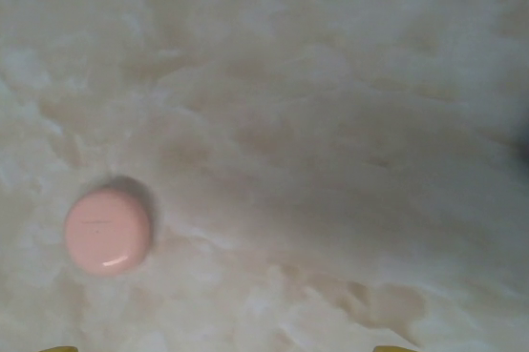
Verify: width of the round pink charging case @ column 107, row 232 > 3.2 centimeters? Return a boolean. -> True
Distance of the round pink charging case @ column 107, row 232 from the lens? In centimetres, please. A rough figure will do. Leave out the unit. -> 20
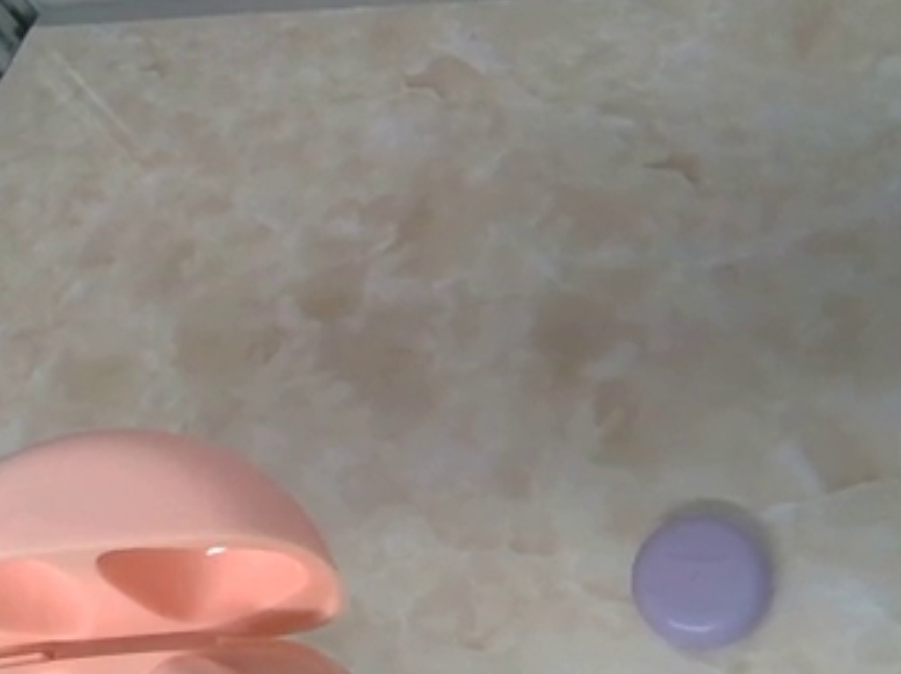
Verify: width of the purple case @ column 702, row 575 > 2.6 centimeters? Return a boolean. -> True
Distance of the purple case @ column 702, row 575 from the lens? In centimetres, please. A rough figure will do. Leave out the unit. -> 38
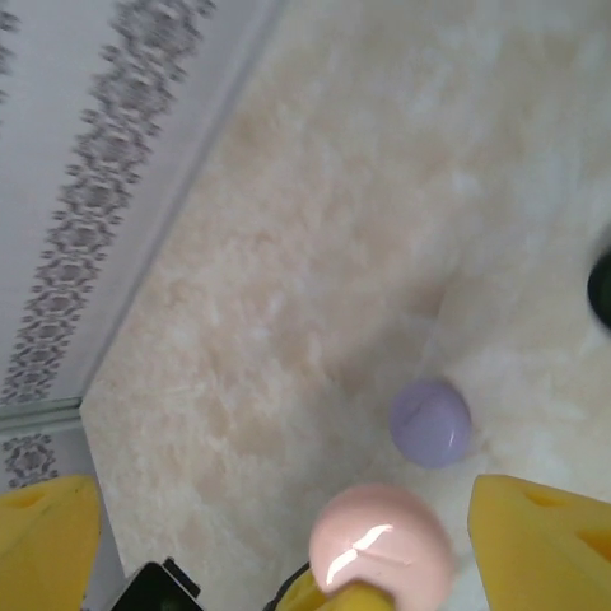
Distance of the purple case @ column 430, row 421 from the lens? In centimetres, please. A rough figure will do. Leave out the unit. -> 28
